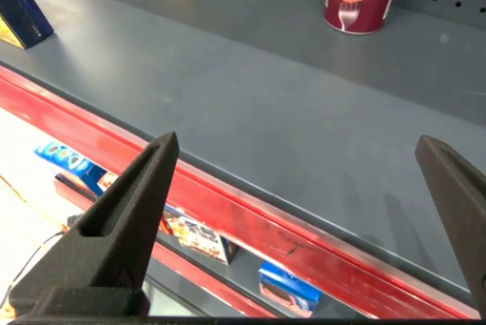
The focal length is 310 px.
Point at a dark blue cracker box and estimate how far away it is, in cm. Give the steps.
Pixel: (283, 287)
Edges: (259, 274), (316, 306)
Size in the image = sqrt((316 - 259)^2 + (306 - 274)^2) = 65 px
Physical size ≈ 9.9 cm
Depth = focal length * physical size / size in the image = 310 * 9.9 / 65 = 47.2 cm
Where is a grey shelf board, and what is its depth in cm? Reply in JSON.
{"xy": [301, 105], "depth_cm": 29.7}
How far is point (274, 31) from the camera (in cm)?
36.9
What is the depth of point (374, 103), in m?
0.303
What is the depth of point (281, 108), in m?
0.294
